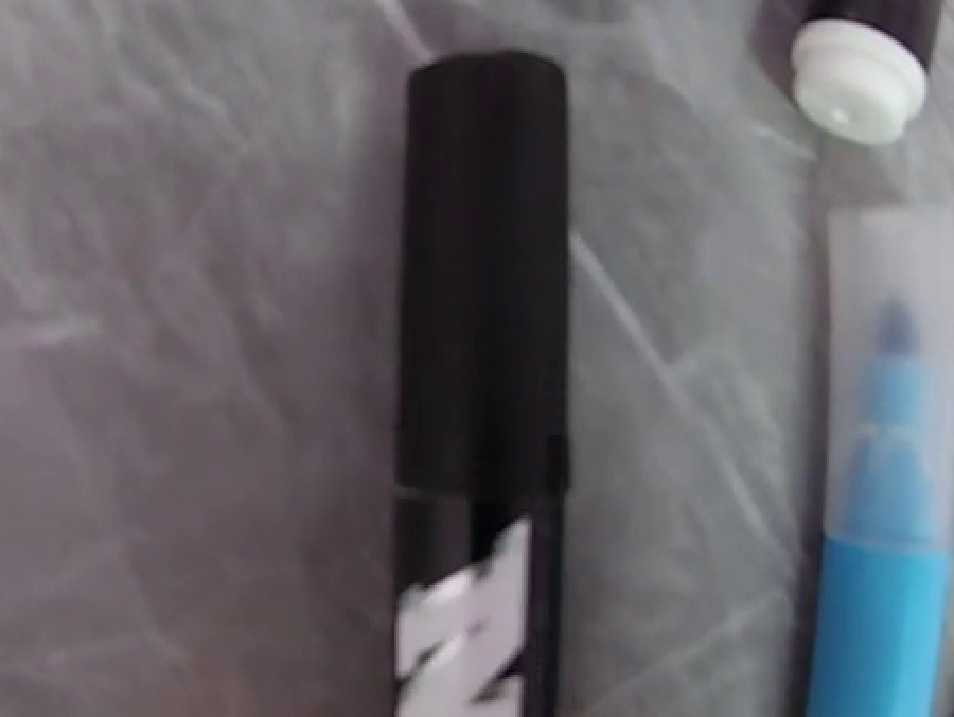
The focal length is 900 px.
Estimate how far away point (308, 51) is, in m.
0.078
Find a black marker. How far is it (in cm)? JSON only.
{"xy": [482, 385], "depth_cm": 7.1}
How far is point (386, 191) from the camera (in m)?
0.081
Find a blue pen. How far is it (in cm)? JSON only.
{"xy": [893, 255], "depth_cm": 8.2}
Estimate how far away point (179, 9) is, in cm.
7.4
